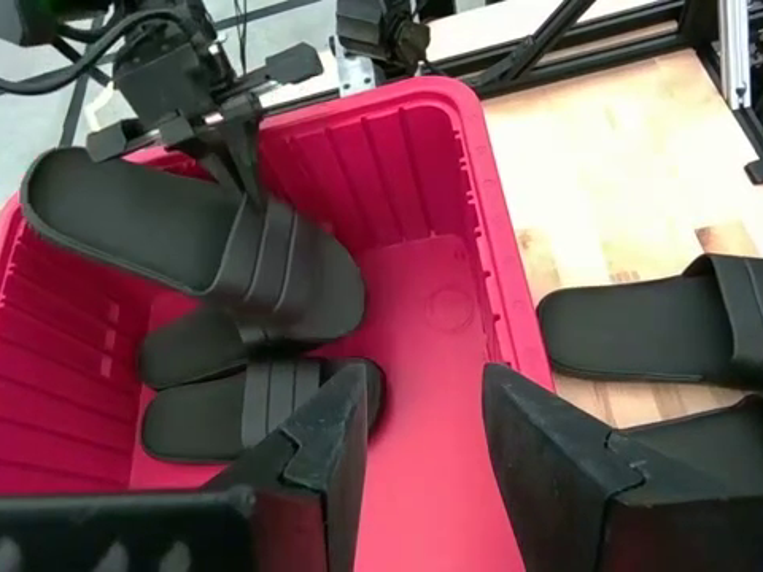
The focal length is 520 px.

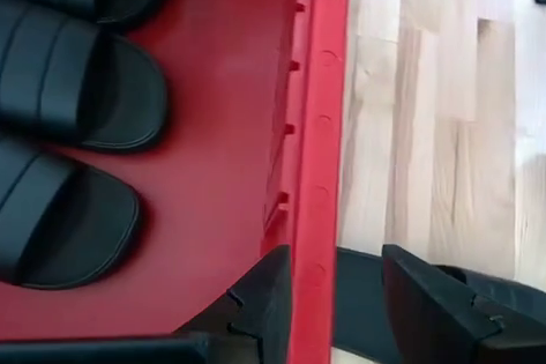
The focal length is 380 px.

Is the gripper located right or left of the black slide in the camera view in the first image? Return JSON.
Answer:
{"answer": "left"}
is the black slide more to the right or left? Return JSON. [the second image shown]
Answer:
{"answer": "left"}
